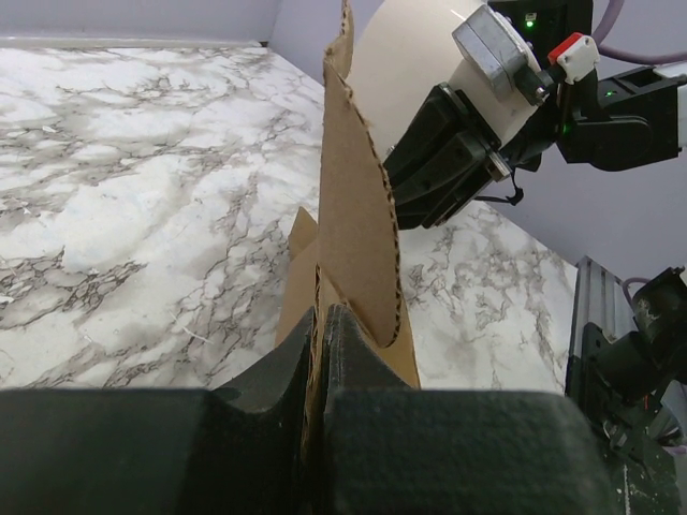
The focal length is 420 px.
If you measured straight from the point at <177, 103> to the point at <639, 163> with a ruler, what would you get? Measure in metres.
~0.500 metres

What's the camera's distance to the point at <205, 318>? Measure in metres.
Close to 0.324 metres.

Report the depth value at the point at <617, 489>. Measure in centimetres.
Roughly 38.4 centimetres from the viewpoint.

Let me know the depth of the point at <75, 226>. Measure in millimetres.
Somewhere near 331 millimetres.

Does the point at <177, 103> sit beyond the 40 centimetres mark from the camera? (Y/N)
Y.

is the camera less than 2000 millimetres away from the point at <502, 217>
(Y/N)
Y.

